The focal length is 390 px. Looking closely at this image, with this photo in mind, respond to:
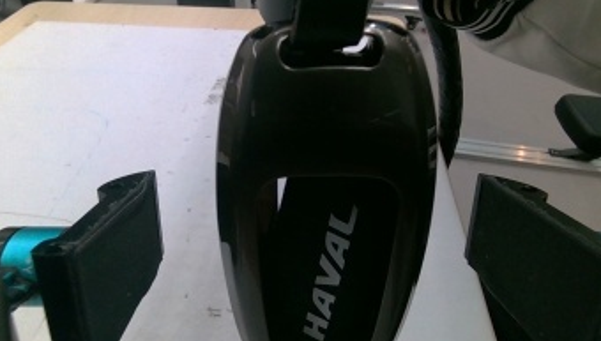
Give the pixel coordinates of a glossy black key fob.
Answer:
(326, 227)

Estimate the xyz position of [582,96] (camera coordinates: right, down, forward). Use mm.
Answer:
(299, -79, 426)

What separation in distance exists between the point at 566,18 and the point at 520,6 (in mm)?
25

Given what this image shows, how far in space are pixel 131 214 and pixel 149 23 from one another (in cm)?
51.1

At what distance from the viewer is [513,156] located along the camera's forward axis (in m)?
1.224

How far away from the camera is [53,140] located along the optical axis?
329 millimetres

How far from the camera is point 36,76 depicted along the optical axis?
401mm

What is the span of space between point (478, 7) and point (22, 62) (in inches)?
18.30

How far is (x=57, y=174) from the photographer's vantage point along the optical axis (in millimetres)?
301

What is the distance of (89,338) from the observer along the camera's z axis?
0.064m

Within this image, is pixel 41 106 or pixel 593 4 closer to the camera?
pixel 593 4

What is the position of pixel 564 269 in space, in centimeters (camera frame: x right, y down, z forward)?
(4.8, 1.8, 7.2)

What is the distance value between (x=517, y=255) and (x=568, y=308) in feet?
0.056

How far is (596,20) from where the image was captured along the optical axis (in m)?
0.218

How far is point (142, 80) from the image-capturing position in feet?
1.322

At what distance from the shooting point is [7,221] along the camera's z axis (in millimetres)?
265

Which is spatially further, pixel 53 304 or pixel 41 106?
pixel 41 106

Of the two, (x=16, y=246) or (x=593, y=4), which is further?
(x=593, y=4)
